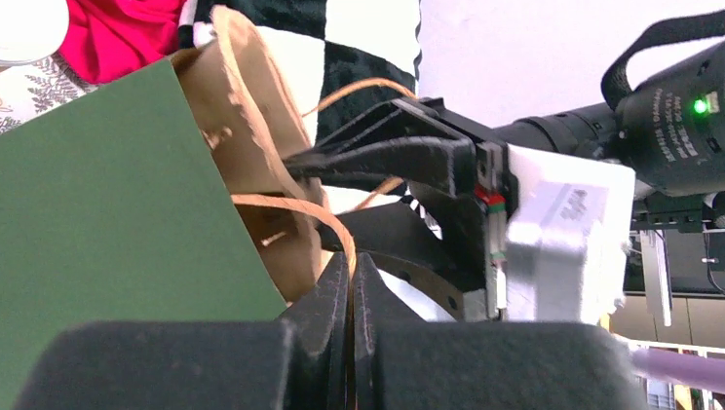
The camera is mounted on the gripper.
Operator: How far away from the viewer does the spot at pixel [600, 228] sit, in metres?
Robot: 0.12 metres
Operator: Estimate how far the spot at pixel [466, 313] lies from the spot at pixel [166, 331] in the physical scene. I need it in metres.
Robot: 0.17 metres
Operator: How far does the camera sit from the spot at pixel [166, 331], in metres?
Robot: 0.03 metres
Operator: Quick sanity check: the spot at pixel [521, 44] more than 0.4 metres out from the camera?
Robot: Yep
